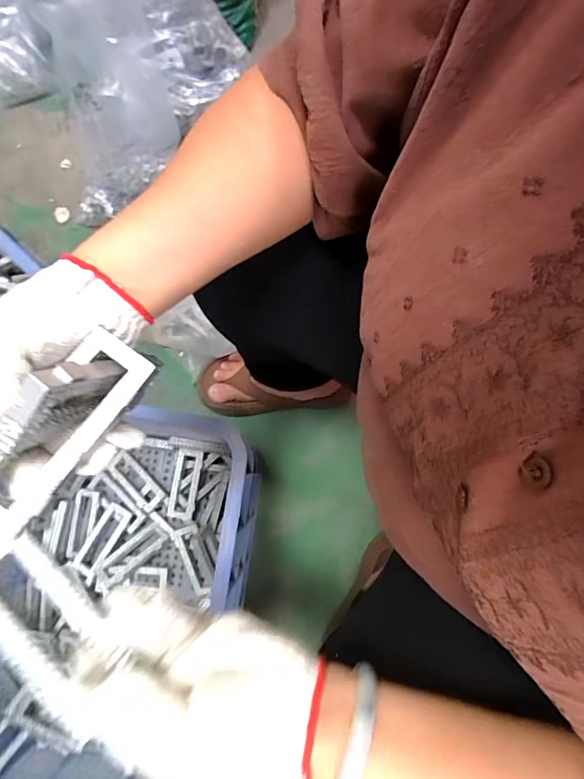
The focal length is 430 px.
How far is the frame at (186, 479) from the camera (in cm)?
70.8
